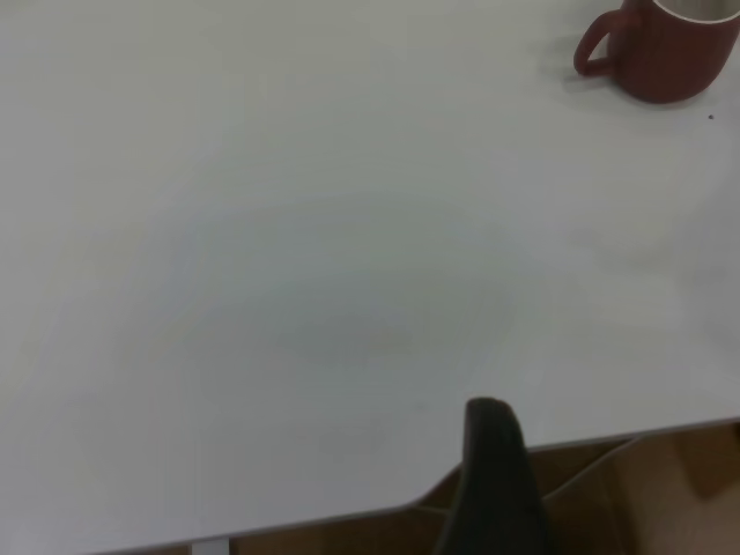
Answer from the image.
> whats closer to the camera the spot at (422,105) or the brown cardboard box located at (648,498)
spot at (422,105)
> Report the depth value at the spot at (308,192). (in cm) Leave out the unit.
55.2
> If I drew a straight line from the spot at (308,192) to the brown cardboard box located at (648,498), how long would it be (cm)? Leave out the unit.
94.0
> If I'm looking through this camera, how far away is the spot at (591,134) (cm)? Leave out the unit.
57.7
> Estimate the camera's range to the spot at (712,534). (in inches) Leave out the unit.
46.7
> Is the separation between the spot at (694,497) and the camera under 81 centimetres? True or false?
false
